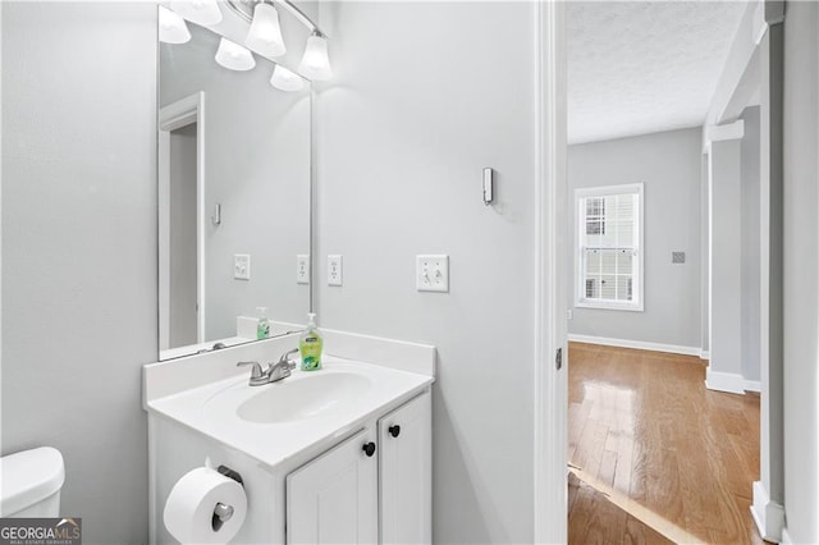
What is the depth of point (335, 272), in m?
1.56
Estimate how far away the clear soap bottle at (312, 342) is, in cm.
138.3
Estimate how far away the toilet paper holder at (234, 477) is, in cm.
76.7
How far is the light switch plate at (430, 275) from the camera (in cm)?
131.7
